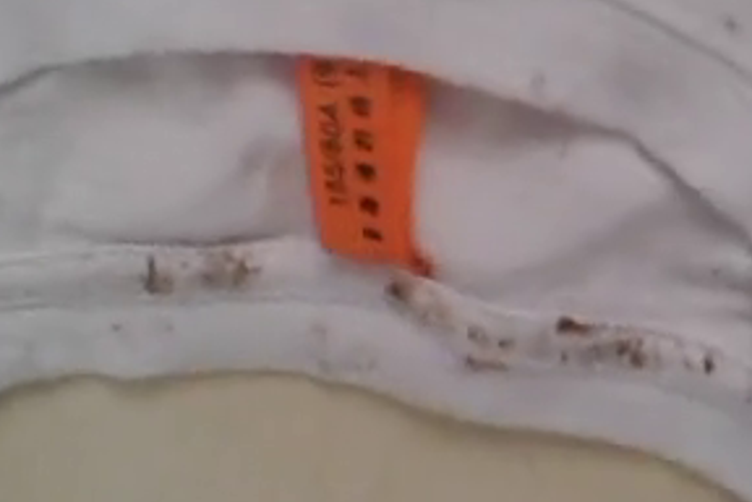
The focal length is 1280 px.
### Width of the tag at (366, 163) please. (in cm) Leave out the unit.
1.6

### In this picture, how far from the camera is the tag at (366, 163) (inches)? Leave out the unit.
7.3

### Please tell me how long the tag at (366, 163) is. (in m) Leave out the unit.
0.030

